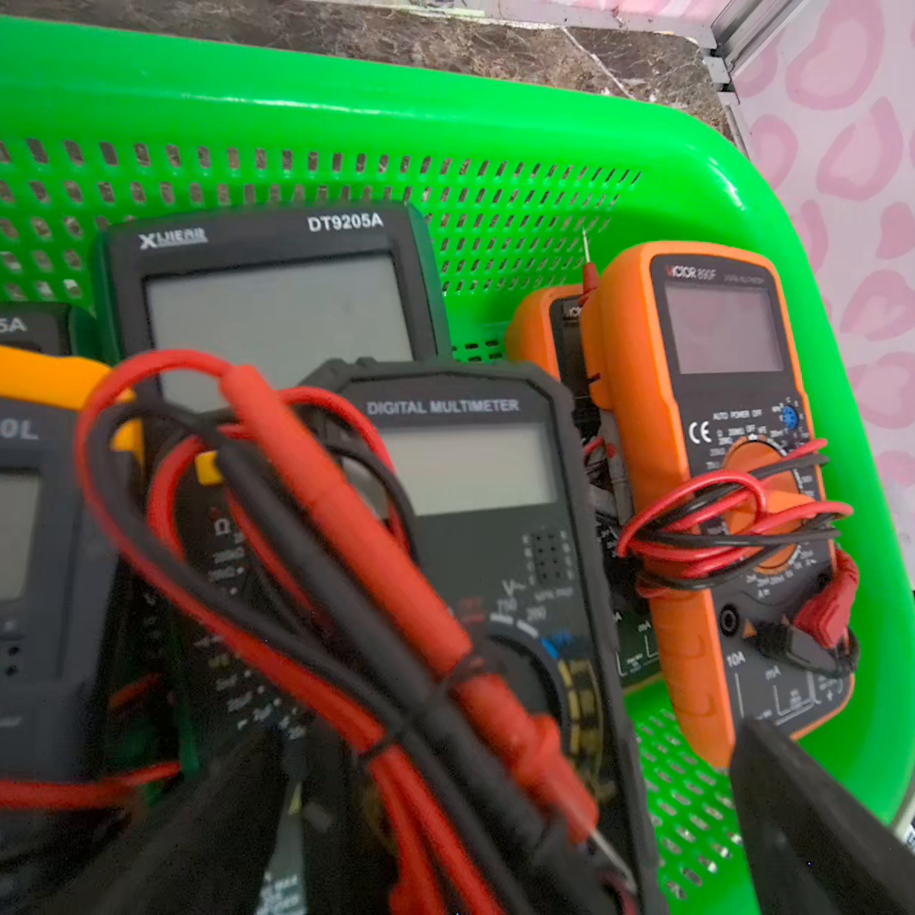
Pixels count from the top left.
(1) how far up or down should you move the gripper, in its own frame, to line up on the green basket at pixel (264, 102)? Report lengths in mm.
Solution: up 105mm
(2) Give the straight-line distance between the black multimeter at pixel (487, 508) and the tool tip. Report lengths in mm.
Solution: 42mm
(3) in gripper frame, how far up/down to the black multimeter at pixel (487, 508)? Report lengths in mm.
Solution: up 30mm
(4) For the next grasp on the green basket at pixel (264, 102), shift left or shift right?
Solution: left
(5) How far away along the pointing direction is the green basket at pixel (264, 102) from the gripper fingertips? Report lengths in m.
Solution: 0.094m
